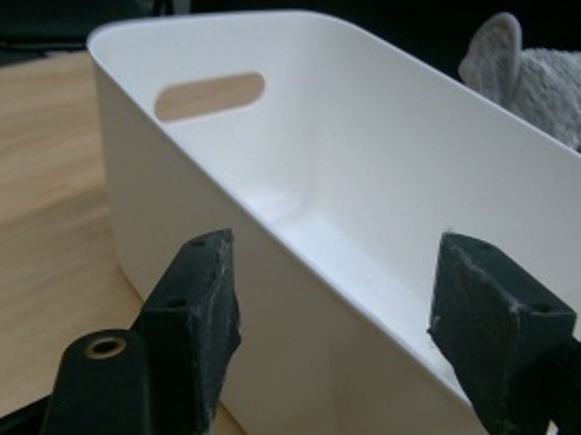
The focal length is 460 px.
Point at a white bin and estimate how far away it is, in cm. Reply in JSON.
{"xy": [366, 159], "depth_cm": 33.3}
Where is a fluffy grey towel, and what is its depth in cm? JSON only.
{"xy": [558, 89], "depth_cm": 27.3}
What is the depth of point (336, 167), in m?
0.351
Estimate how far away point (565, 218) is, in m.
0.250
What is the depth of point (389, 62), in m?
0.301
